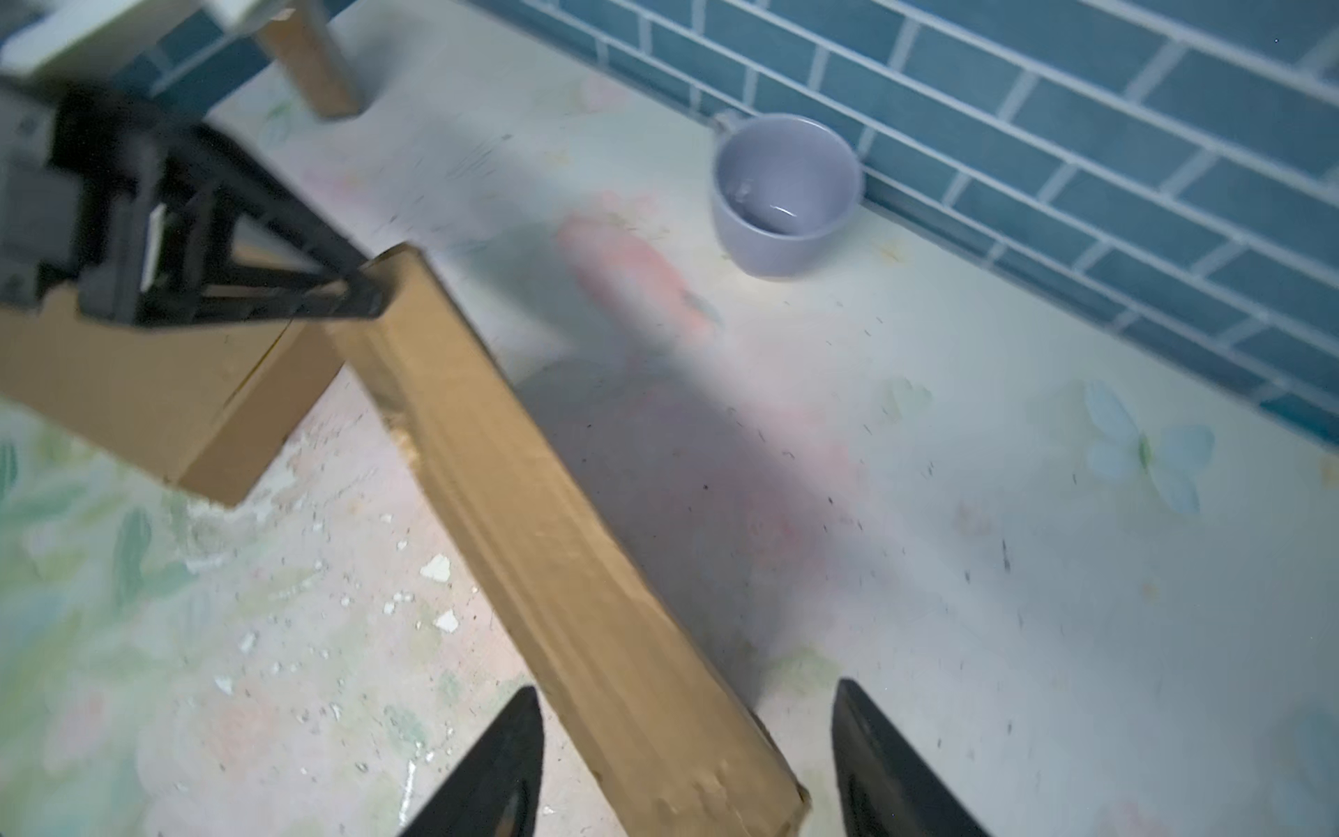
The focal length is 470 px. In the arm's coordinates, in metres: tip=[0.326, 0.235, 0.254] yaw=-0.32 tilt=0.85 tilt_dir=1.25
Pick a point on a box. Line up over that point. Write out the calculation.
Box: pixel (522, 492)
Spot straight below the gripper: (676, 680)
Gap right in the picture ≈ -0.061 m
Gap up in the picture ≈ 0.064 m
Picture right, in the arm's axes = (cos(yaw), sin(yaw)) = (cos(-0.32), sin(-0.32)) = (0.949, -0.315)
Picture up, in the arm's axes = (-sin(yaw), cos(yaw)) = (0.315, 0.949)
Move = gap right · picture right + gap up · picture up = -0.061 · (0.949, -0.315) + 0.064 · (0.315, 0.949) = (-0.038, 0.080) m
Goal = tip + move = (0.326, 0.235) + (-0.038, 0.080) = (0.288, 0.315) m
Length of the move = √((-0.038)² + 0.080²) = 0.089 m
Lined up already (within 0.02 m)? 0.089 ≥ 0.02, so no
